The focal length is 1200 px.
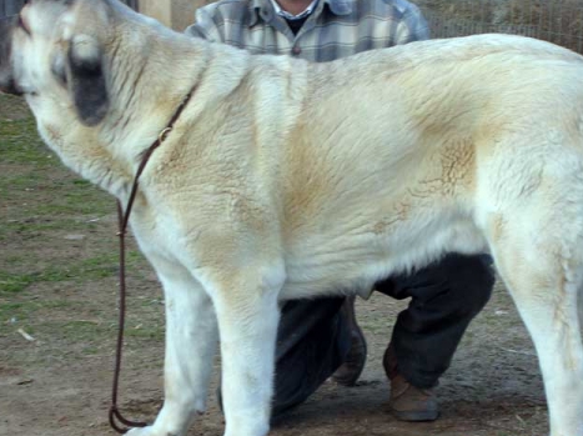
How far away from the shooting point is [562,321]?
347 centimetres

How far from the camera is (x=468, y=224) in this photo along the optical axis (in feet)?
12.1

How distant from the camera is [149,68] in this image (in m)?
3.72

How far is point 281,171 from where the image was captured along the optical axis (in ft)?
12.0

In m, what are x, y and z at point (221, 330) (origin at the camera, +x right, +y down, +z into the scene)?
(-0.21, 0.34, 3.66)

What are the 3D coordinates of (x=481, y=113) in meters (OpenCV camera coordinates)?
(0.57, -0.31, 3.58)

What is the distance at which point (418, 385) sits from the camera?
429 centimetres

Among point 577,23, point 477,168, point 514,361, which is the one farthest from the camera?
point 577,23

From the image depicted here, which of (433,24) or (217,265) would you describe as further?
(433,24)

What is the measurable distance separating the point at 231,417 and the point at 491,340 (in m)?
1.78

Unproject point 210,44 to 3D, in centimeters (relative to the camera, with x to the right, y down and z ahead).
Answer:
(-26, -56, 386)

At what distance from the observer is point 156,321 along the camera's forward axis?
538 cm

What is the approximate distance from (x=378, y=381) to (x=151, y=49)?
174 cm

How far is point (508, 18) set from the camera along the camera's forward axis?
418 inches

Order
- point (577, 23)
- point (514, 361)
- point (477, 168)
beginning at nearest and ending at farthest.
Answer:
point (477, 168), point (514, 361), point (577, 23)

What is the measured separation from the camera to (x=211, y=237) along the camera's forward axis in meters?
3.59

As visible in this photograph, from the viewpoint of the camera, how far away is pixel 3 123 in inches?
370

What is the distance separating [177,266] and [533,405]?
1.47 meters

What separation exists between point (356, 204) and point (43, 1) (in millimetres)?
1149

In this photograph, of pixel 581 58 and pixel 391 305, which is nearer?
pixel 581 58

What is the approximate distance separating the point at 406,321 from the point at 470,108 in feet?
3.43

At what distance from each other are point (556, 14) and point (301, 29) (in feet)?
21.7

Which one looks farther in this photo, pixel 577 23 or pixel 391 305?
pixel 577 23
